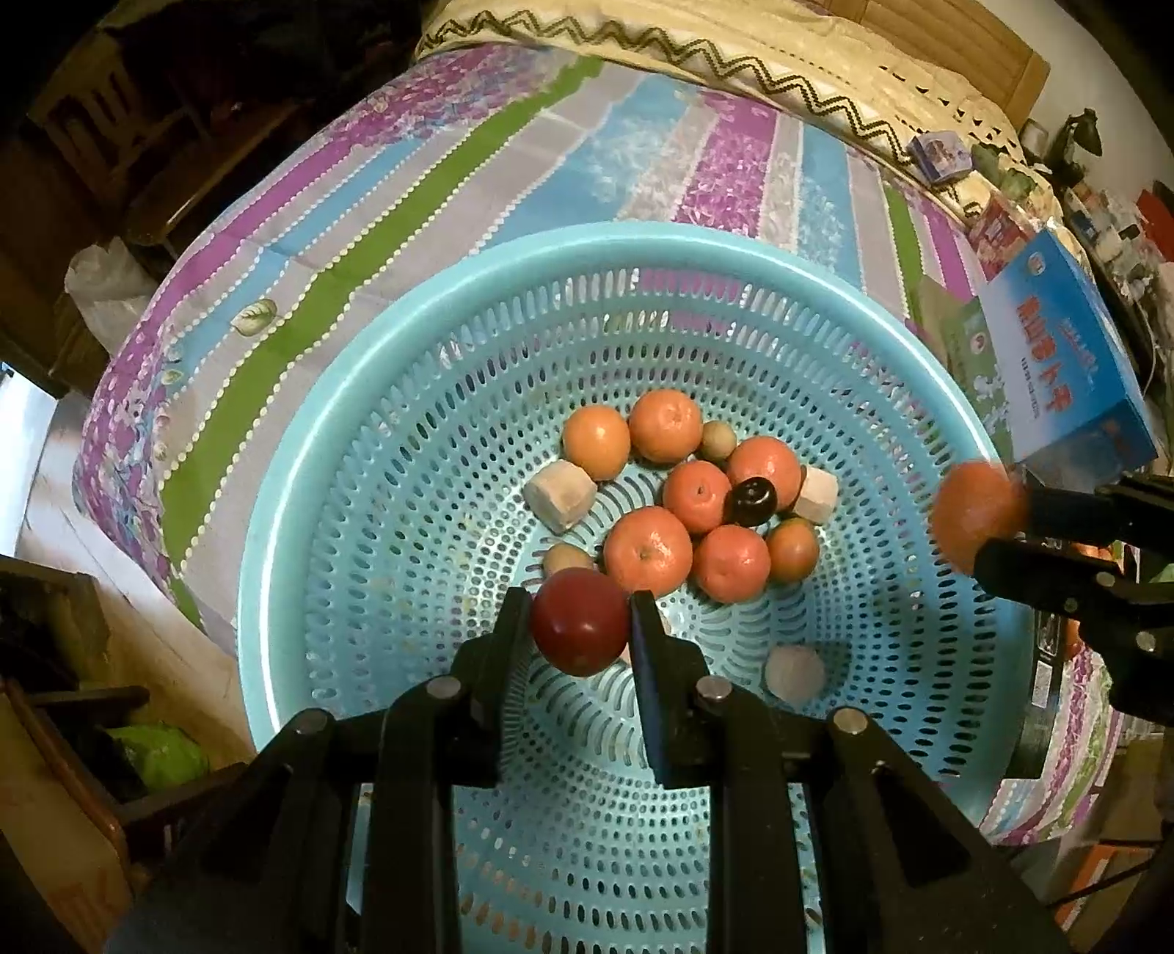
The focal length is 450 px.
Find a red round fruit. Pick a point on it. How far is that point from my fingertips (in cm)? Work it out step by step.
Where the fingertips would meet: at (585, 606), depth ≈ 13.1 cm
Red round fruit: at (580, 621), depth ≈ 10.6 cm
Ahead = object depth - fingertip depth = 10.6 - 13.1 = -2.5 cm
Right of the fingertips ≈ -0.1 cm
Down from the fingertips ≈ -0.3 cm
Distance = sqrt(ahead^2 + right^2 + down^2) = sqrt((-2.5)^2 + (-0.1)^2 + (-0.3)^2) = 2.5 cm
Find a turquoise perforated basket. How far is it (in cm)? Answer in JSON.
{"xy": [393, 528], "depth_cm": 18.7}
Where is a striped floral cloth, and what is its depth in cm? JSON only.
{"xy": [491, 144], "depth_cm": 33.5}
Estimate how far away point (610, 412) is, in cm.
24.0
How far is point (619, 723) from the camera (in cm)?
21.3
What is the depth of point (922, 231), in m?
0.393
